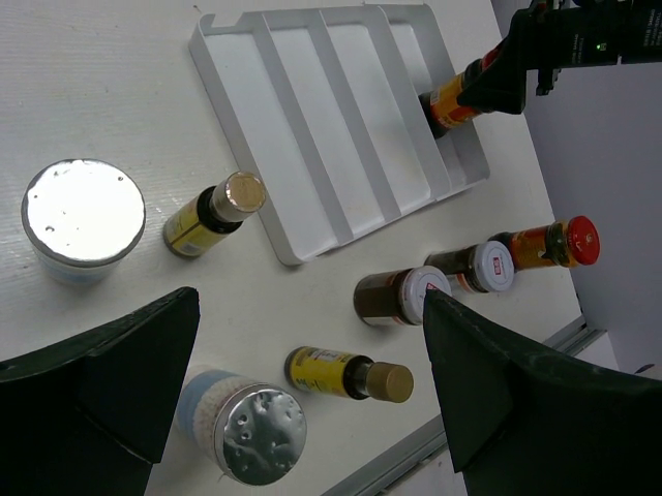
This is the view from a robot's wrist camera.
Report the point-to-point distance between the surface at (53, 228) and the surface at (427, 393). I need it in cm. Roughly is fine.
The direct distance between the surface at (53, 228) and the surface at (427, 393) works out to 46cm.

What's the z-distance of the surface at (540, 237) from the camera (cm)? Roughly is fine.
The surface at (540, 237) has a depth from the camera of 55cm.

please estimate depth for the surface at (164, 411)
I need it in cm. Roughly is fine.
Along the camera's viewing axis, the surface at (164, 411) is 12cm out.

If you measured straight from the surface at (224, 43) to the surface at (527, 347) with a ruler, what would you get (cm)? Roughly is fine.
The vector from the surface at (224, 43) to the surface at (527, 347) has a length of 45cm.

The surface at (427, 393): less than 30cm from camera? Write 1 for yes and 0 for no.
0

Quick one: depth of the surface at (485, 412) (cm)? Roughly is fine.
The estimated depth of the surface at (485, 412) from the camera is 9cm.

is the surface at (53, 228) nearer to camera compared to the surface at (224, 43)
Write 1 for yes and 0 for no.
1

